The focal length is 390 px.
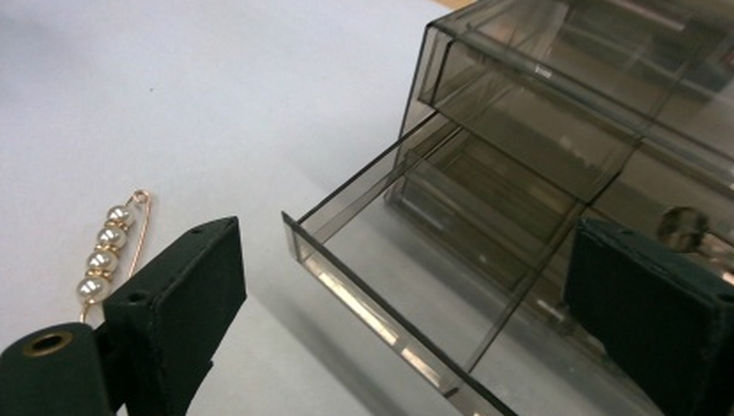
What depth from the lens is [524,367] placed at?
171 millimetres

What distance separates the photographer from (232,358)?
0.519ft

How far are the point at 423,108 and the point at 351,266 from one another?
3.26 inches

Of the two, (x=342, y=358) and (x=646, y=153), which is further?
(x=342, y=358)

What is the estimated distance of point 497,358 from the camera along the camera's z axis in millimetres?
172

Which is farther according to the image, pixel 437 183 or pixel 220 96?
pixel 220 96

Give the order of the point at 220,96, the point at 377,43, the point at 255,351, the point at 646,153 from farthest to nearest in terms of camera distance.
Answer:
the point at 377,43 > the point at 220,96 > the point at 255,351 > the point at 646,153

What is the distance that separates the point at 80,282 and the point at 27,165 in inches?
3.66

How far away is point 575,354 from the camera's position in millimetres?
177

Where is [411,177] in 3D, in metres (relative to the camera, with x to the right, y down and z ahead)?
(0.022, -0.015, 0.192)

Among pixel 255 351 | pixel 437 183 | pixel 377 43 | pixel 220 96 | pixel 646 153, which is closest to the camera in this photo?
pixel 646 153

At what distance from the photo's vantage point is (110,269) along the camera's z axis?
0.170 m

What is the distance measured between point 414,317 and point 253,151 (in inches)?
5.31

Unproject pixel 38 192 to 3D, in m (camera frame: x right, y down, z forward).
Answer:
(-0.168, -0.008, 0.196)

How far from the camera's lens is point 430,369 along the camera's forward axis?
0.118 m

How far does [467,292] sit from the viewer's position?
19.0 cm

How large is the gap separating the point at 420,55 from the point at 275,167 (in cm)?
11.3

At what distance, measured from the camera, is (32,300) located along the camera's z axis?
16.3 centimetres

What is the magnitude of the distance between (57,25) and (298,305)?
29.2 cm

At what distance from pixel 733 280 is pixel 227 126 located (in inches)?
9.63

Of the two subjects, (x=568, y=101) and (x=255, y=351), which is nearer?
(x=568, y=101)

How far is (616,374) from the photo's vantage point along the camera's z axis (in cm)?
17.0

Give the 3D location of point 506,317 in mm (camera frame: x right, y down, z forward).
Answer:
(66, 52, 181)
